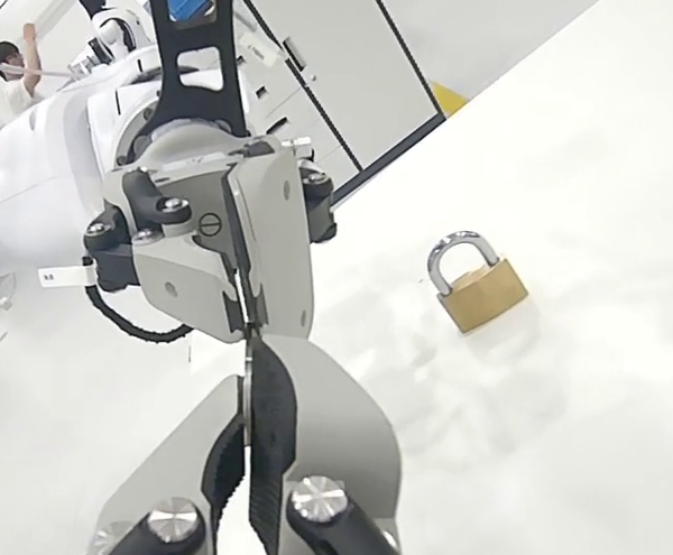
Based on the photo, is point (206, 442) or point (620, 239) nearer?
point (206, 442)

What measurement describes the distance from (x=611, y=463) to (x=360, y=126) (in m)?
2.00

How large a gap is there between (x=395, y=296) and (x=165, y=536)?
360 millimetres

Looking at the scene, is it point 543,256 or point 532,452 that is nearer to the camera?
point 532,452

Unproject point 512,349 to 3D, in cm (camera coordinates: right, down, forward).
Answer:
(9.9, 4.1, 32.8)

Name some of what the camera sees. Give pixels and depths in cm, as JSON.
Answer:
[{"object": "lock", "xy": [481, 285], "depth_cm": 34.7}, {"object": "table", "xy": [671, 391], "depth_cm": 25.7}]

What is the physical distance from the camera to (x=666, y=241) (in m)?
0.32

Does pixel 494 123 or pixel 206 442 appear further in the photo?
pixel 494 123

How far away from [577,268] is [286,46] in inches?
71.29

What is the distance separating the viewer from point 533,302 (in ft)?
1.13

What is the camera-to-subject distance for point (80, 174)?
320 mm

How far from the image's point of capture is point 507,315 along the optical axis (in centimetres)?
34.9

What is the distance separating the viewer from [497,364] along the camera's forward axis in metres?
0.33

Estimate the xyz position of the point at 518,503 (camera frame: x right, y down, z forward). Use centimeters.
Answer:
(8.6, 10.4, 25.5)

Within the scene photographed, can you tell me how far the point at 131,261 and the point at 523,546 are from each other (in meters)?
0.21

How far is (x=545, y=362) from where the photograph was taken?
30.8 centimetres

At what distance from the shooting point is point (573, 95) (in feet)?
1.59

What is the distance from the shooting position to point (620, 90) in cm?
45.0
